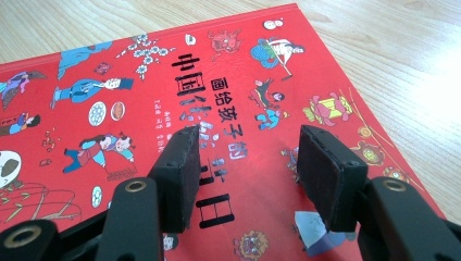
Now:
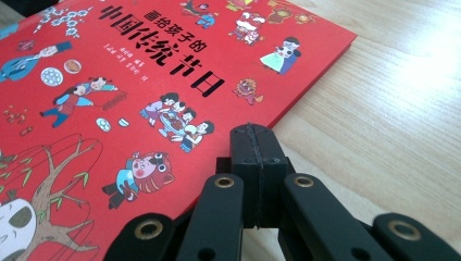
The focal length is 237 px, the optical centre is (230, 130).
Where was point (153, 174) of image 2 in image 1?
hidden
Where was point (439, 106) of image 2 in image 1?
[451, 126]
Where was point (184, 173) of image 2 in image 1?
hidden
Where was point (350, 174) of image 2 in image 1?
hidden
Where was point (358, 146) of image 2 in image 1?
hidden
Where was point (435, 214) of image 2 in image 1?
hidden
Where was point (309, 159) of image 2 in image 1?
hidden
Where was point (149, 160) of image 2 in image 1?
hidden
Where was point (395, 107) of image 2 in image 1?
[402, 125]
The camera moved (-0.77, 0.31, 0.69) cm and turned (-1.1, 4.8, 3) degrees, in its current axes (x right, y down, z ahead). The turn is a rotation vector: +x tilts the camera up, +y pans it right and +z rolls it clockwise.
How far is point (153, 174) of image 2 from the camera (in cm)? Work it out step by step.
Same point in image 1: hidden, so can't triangulate
Depth by eye ≈ 9.1 cm
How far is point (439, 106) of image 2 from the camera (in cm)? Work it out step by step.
Same point in image 1: (451, 126)
Lens distortion: small
With the camera's turn undone = (451, 126) rotated by (1.1, -4.8, -3) degrees = (416, 112)
Shift in x = 416 - 439 = -23 px
Pixels from centre = 416 - 230 = 186 px
Depth = (focal length * move right - pixels from centre * move ahead) / shift = (237 * (-0.77) - 186 * 0.69) / (-23) = (-182.49 - 128.34) / (-23) = -310.83 / (-23) = 13.5 cm
